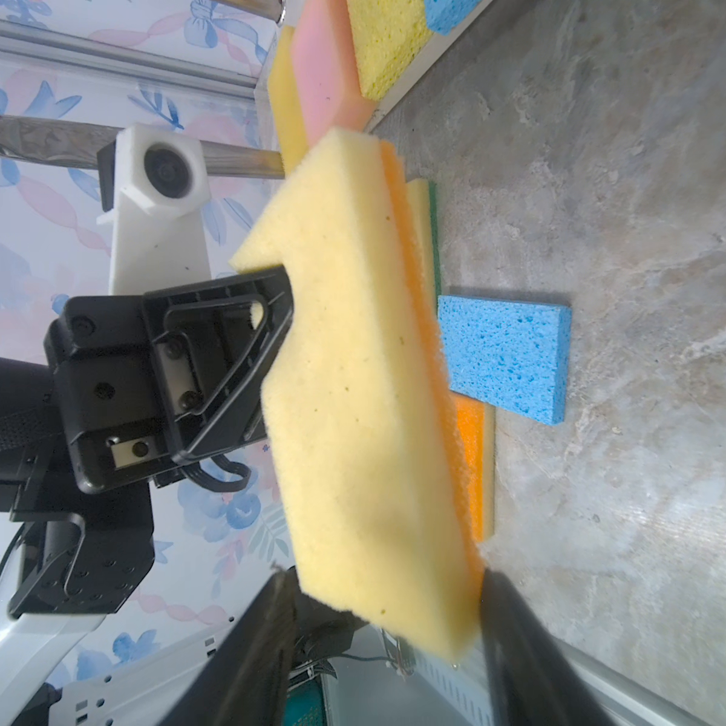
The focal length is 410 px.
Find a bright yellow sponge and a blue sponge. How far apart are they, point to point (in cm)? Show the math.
Bright yellow sponge: pixel (390, 31), depth ≈ 26.0 cm
Blue sponge: pixel (507, 341), depth ≈ 29.6 cm
Difference across the image ≈ 20.3 cm
Depth difference = 29.6 - 26.0 = 3.6 cm
Straight-line distance = √(difference across the image² + depth difference²) = √(20.3² + 3.6²) = 20.6 cm
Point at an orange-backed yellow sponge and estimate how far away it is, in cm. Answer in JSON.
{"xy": [358, 406], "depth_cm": 10.7}
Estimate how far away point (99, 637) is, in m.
0.616
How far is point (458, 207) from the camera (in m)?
0.341
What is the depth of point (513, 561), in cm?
33.7
